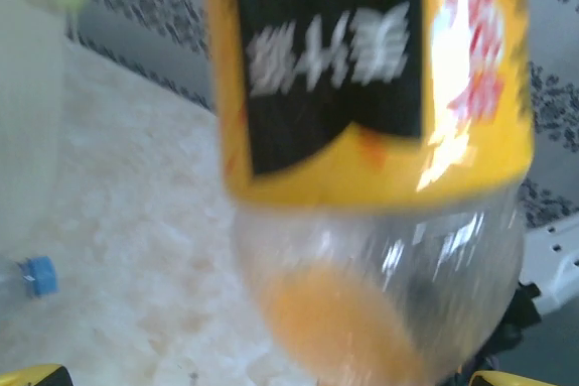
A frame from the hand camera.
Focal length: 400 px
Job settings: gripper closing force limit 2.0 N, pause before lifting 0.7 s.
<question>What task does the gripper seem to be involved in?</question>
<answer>It seems to be picking up or moving a clear container with a yellow label.</answer>
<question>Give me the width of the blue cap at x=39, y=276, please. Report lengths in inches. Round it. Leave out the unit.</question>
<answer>1</answer>
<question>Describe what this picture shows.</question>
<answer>A blurry clear container with a yellow and black label fills much of the view above a pale mottled surface, with a blue-capped bottle lying at the left edge.</answer>
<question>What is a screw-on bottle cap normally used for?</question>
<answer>It is used to seal a bottle so that its contents do not spill.</answer>
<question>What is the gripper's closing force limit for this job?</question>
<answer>The closing force limit is 2.0 N.</answer>
